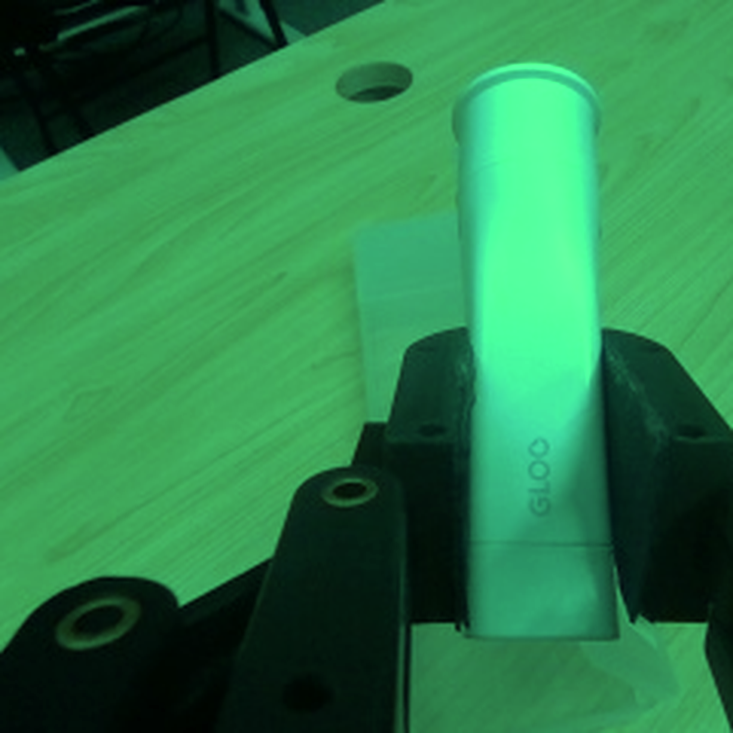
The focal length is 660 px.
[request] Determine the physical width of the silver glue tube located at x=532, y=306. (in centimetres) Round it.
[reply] The silver glue tube located at x=532, y=306: about 2 cm.
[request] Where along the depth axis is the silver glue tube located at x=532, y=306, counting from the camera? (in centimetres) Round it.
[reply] Close to 10 cm.
